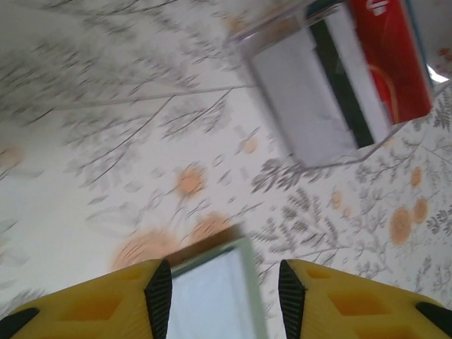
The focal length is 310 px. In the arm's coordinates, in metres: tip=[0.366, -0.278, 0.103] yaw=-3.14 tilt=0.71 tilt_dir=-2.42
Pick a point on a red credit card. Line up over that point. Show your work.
Red credit card: at (384, 31)
Spot straight below the gripper: (140, 224)
Offset right in the picture ≈ 0.127 m
Offset up in the picture ≈ 0.108 m
Picture right, in the arm's axes = (cos(yaw), sin(yaw)) = (cos(-3.14), sin(-3.14)) = (-1.000, -0.002)
Picture up, in the arm's axes = (-sin(yaw), cos(yaw)) = (0.002, -1.000)
Move = offset right × picture right + offset up × picture up = 0.127 × (-1.000, -0.002) + 0.108 × (0.002, -1.000) = (-0.127, -0.108) m
Goal = tip + move = (0.366, -0.278) + (-0.127, -0.108) = (0.239, -0.386) m
Distance to move = √((-0.127)² + (-0.108)²) = 0.167 m
Lined up before moving (within 0.02 m)? 0.167 ≥ 0.02, so no
